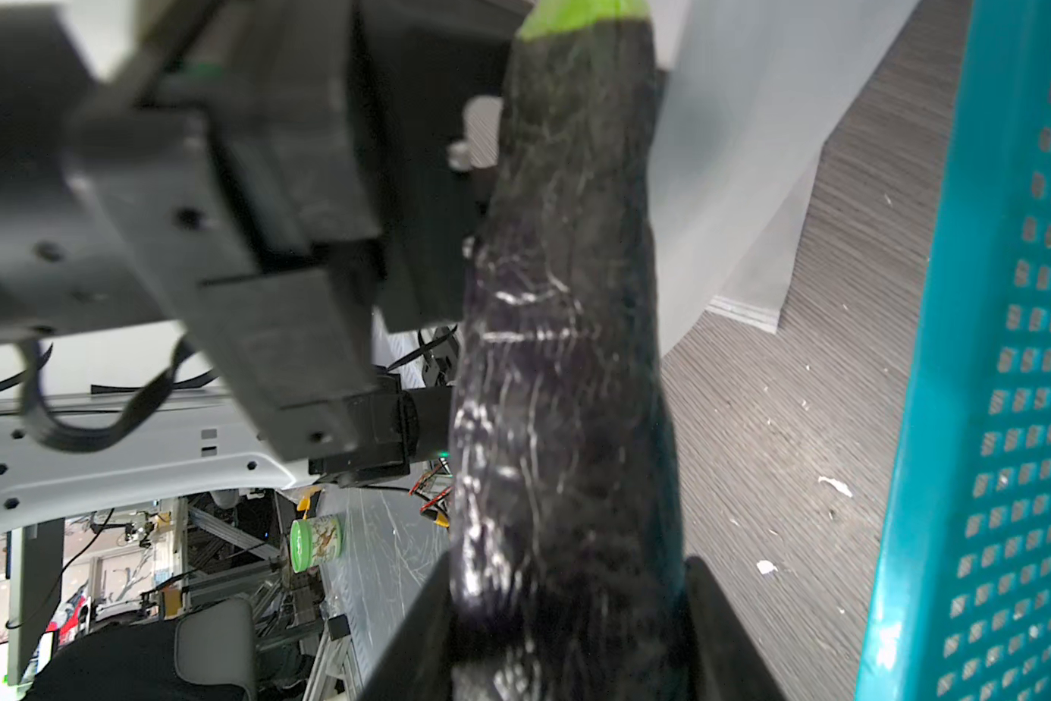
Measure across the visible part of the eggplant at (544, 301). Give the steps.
Real size ≈ 2.7 cm
Endpoints: (465, 303), (655, 300)
Size in the image = √((655 - 465)² + (303 - 300)²) = 190 px
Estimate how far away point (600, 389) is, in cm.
6.7
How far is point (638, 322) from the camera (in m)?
0.070
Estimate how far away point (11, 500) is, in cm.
28.7
